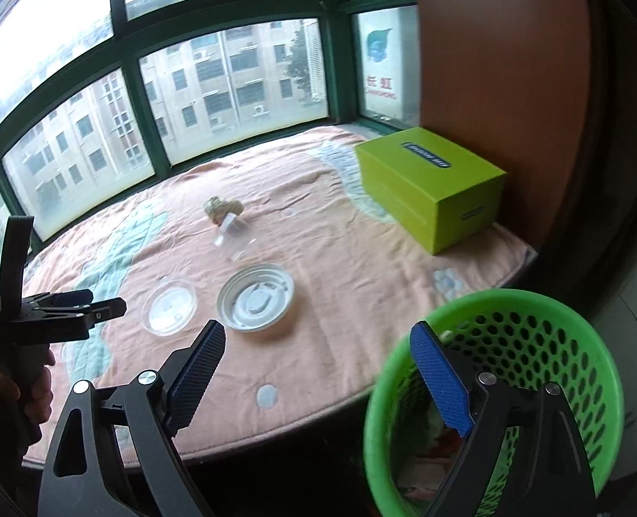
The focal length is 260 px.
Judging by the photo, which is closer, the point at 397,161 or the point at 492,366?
the point at 492,366

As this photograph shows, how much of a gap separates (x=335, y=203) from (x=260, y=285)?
0.200 m

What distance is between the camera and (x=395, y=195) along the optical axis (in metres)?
0.353

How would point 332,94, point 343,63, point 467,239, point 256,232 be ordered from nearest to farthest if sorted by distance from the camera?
1. point 467,239
2. point 256,232
3. point 343,63
4. point 332,94

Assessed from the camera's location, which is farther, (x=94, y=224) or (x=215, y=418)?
(x=94, y=224)

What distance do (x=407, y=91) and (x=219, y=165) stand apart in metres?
0.752

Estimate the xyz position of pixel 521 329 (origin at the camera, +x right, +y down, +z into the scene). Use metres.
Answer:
(0.232, 0.083, 0.224)

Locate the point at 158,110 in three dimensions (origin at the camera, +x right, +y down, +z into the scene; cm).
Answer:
(-46.7, -42.9, 56.5)

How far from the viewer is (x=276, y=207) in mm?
457

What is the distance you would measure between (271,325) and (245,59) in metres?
0.753

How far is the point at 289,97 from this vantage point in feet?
2.409

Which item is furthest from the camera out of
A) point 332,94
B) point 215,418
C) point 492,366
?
point 332,94

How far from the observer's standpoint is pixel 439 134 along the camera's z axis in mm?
393

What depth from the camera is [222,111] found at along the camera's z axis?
670 mm

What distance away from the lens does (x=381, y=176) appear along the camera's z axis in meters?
0.369

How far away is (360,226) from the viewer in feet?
1.268

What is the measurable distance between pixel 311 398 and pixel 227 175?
553 millimetres

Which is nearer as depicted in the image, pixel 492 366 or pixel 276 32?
pixel 492 366

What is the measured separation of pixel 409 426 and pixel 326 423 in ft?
0.597

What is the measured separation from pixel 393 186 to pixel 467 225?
11.7 centimetres

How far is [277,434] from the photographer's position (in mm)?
194

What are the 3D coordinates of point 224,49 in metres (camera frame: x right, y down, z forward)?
(-0.273, -0.605, 0.539)

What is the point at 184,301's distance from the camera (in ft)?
1.053
